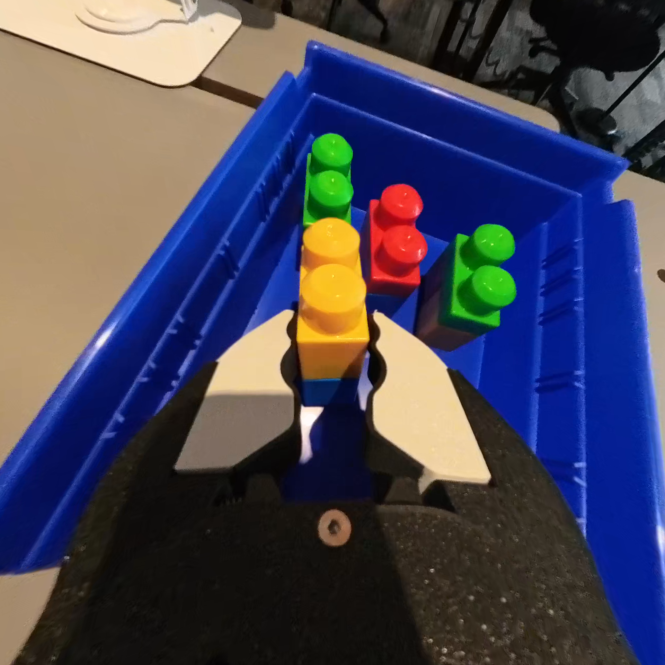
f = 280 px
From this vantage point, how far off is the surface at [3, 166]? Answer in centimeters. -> 22.8 centimeters
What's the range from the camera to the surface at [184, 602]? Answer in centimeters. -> 4.0 centimeters
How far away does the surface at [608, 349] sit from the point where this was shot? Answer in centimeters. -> 13.8 centimeters
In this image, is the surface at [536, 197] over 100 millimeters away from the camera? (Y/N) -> Y
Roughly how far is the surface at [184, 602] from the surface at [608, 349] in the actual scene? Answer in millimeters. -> 189 millimeters
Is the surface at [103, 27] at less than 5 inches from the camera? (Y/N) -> N
